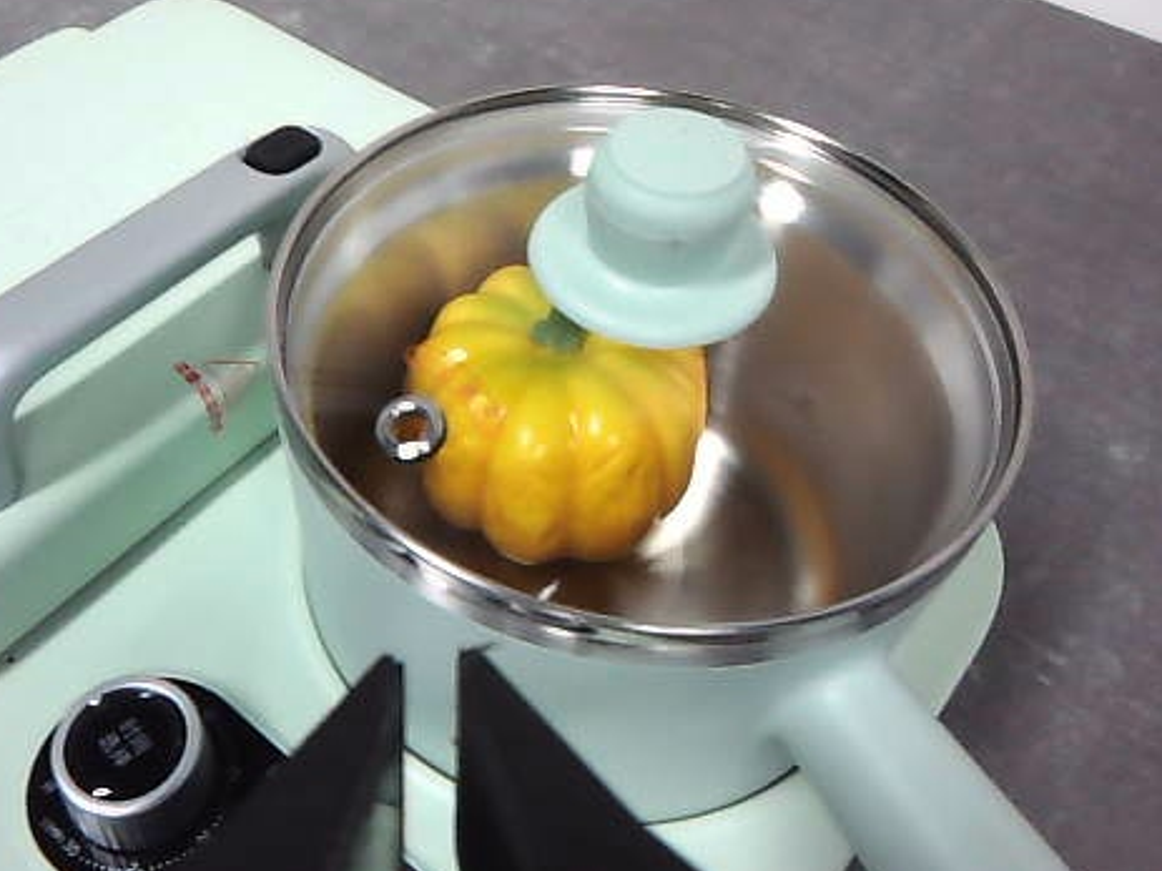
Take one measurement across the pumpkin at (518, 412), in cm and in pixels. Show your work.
True size ≈ 7.9 cm
Edge pixels: (406, 359), (683, 490)
Apparent size = √((683 - 406)² + (490 - 359)²) = 306 px
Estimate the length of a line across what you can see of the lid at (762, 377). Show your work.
True size ≈ 15.3 cm
Edge pixels: (277, 345), (1025, 395)
Apparent size = √((1025 - 277)² + (395 - 345)²) = 750 px
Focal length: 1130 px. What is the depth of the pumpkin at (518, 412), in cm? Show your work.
Depth = focal length × true size / apparent size = 1130 × 7.9 / 306 = 29.2 cm
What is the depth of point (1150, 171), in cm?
50.6
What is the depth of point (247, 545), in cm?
30.8
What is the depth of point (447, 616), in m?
0.213
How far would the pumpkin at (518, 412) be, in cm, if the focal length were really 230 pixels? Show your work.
Depth = focal length × true size / apparent size = 230 × 7.9 / 306 = 5.9 cm
